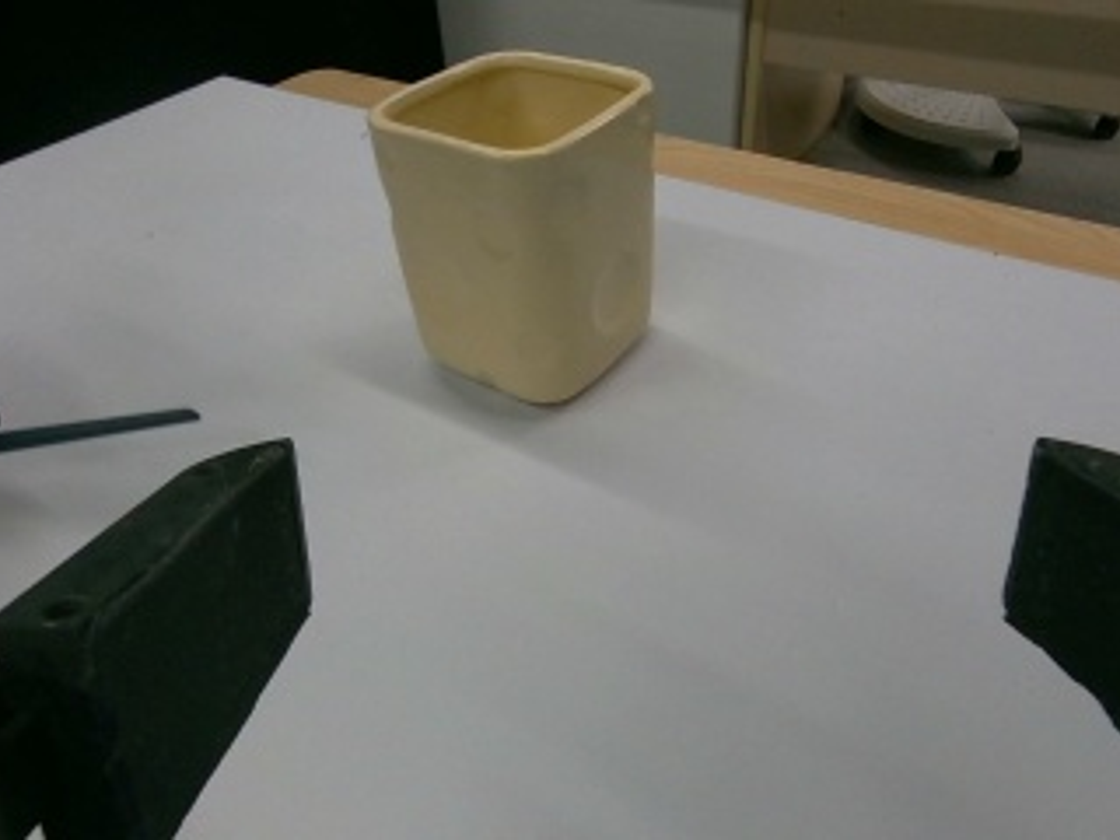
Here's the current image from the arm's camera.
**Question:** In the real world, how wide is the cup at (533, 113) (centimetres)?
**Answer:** 9.6 cm

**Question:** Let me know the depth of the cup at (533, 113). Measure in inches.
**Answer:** 12.1 in

